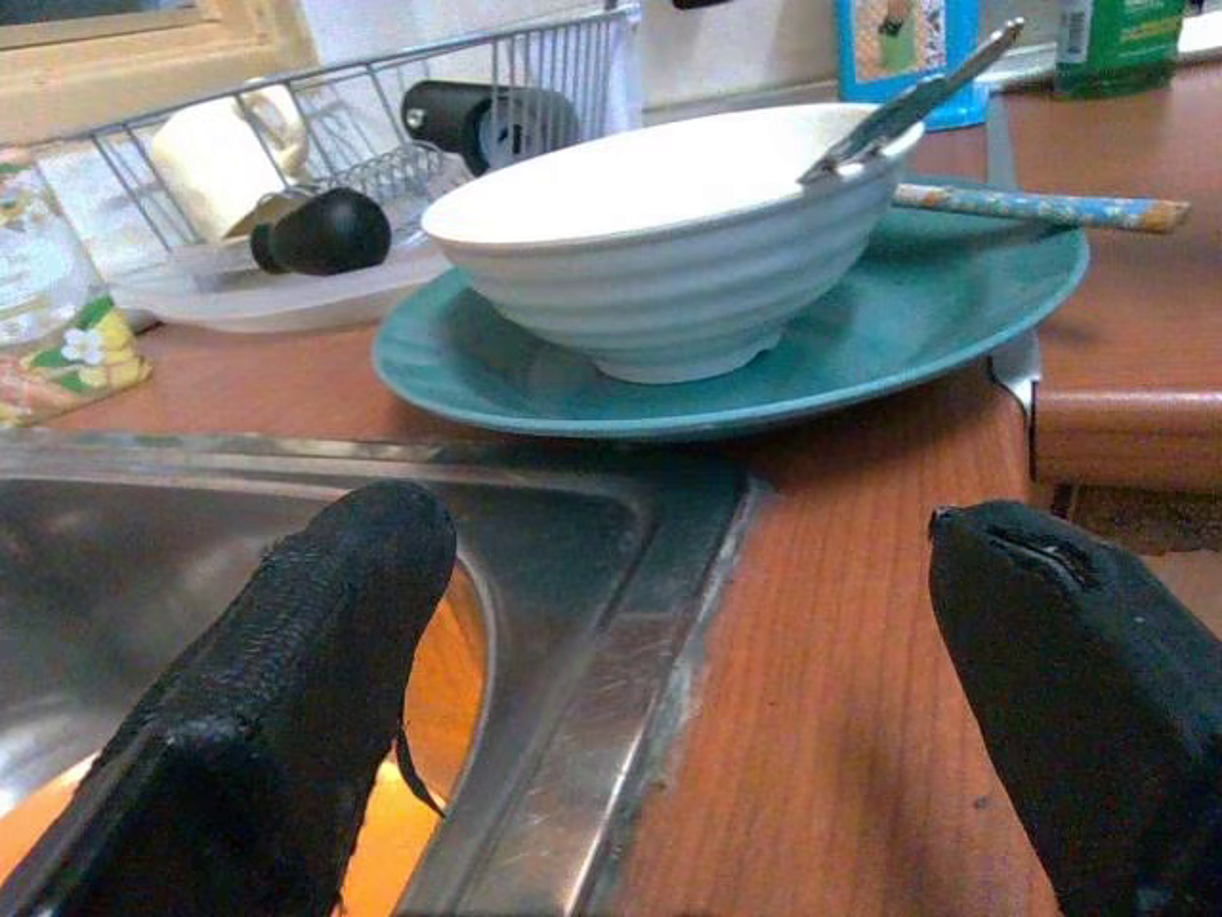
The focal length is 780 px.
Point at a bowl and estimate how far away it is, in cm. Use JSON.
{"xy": [659, 249], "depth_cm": 19.2}
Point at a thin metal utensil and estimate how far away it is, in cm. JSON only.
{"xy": [923, 96], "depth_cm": 16.5}
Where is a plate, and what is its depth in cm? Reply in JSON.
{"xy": [944, 285], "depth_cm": 26.8}
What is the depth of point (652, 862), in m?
0.129
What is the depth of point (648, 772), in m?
0.141
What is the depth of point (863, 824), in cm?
12.7
